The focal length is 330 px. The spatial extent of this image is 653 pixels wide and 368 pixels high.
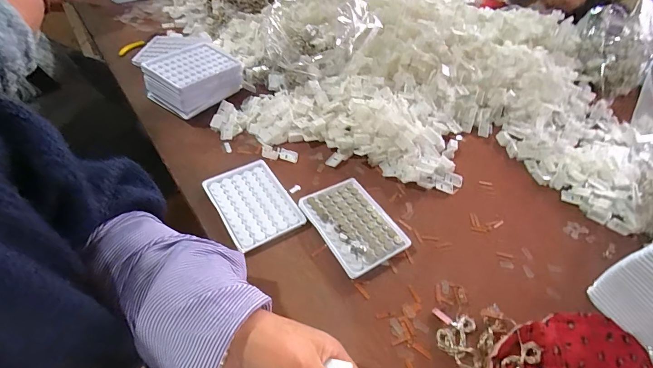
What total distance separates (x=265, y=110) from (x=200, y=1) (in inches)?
20.02

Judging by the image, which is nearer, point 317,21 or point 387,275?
point 387,275

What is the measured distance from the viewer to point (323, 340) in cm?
27.1

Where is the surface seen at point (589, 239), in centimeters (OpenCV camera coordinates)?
(38.8, 8.1, 48.9)

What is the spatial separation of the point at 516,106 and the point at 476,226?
0.313 meters

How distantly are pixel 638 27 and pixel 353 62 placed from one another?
0.729 meters

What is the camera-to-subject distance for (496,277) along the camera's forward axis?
16.72 inches

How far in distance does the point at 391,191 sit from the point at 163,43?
0.564 m

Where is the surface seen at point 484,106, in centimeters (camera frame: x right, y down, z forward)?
(31.7, -15.4, 66.2)

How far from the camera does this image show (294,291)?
38.4 centimetres

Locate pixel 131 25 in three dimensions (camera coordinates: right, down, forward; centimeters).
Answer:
(-46.8, -38.0, 79.7)

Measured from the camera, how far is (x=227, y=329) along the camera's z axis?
0.774 ft

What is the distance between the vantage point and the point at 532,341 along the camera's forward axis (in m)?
0.344

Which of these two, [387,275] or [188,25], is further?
[188,25]

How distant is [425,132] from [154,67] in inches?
17.79

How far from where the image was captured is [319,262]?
41.4cm

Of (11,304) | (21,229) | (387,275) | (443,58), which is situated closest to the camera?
(11,304)

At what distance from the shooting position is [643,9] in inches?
29.79

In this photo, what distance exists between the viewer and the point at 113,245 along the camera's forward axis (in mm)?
301

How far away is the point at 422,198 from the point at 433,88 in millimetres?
255

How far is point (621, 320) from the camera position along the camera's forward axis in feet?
1.274

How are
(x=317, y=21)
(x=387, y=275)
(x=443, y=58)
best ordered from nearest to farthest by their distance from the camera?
1. (x=387, y=275)
2. (x=443, y=58)
3. (x=317, y=21)

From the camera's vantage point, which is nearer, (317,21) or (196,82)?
(196,82)
